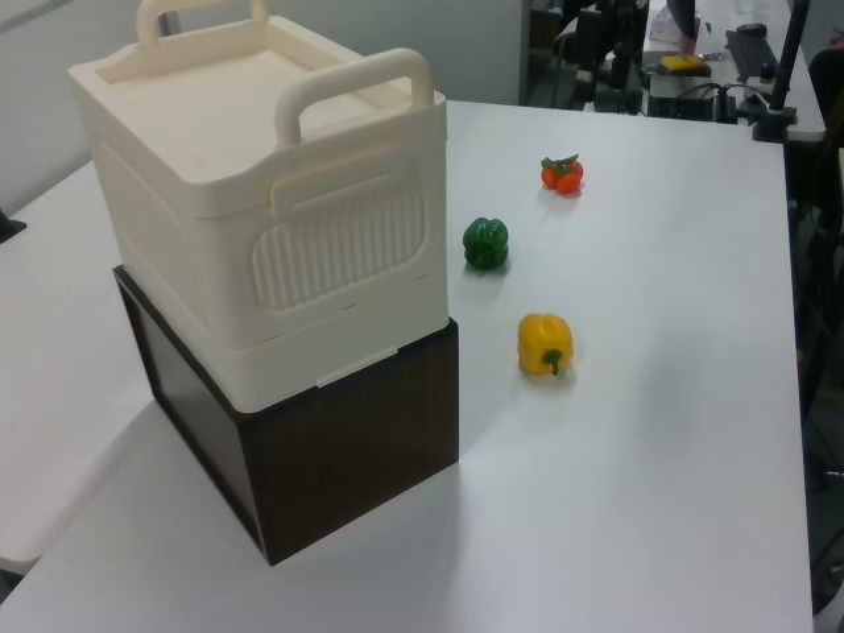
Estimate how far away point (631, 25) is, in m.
0.957
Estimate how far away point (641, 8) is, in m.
0.989
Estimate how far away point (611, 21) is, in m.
0.927
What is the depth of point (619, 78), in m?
1.026
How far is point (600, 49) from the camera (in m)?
0.937
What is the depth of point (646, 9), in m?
0.990
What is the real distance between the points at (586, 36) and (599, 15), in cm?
2.6
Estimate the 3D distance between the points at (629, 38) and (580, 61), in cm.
9.9
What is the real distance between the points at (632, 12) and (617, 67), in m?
0.076
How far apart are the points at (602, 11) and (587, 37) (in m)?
0.042
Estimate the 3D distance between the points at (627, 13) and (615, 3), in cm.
3.8
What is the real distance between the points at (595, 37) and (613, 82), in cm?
13.6
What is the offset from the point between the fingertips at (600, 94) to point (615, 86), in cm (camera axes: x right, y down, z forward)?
2.5, -1.9, 3.1
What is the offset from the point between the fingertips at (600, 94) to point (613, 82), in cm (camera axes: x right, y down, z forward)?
2.4, -2.3, 3.0
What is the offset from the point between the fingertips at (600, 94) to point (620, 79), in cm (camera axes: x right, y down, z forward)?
3.0, -2.5, 2.3
